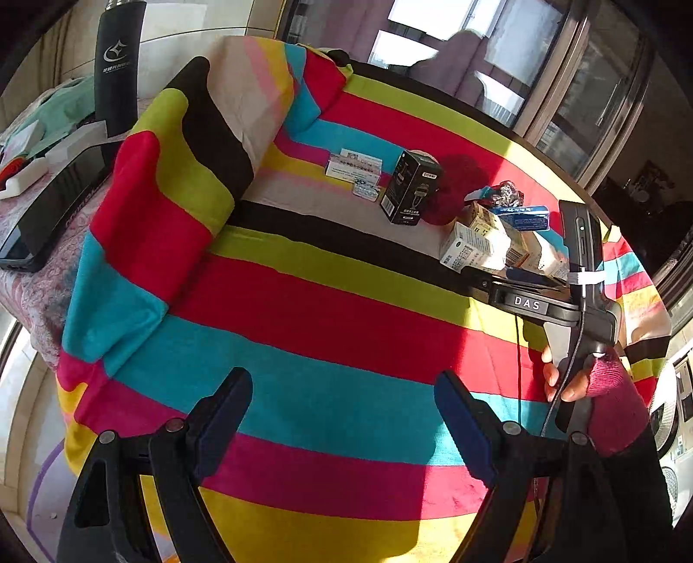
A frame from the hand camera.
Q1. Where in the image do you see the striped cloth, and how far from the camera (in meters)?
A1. (302, 303), 0.203 m

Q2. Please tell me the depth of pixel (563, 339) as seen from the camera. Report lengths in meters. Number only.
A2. 0.188

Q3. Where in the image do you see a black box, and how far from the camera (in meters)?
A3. (409, 188), 0.266 m

